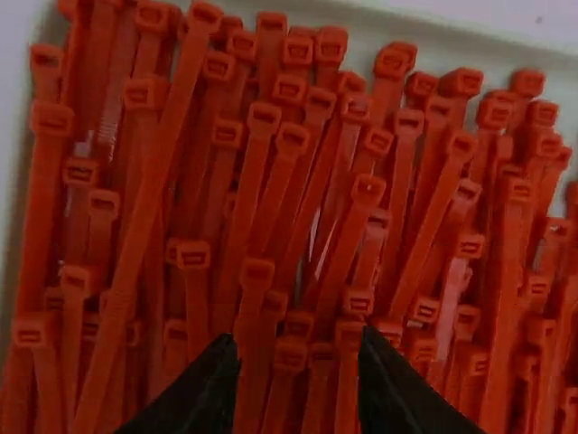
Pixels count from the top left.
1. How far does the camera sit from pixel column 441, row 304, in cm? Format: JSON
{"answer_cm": 11.2}
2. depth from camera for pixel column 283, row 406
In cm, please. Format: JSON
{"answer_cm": 10.5}
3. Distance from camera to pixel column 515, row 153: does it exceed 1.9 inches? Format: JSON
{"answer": true}
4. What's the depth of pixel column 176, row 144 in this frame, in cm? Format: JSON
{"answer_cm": 9.7}
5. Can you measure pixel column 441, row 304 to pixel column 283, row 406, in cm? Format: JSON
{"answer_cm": 5.8}
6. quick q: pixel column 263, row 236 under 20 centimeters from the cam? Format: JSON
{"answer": true}
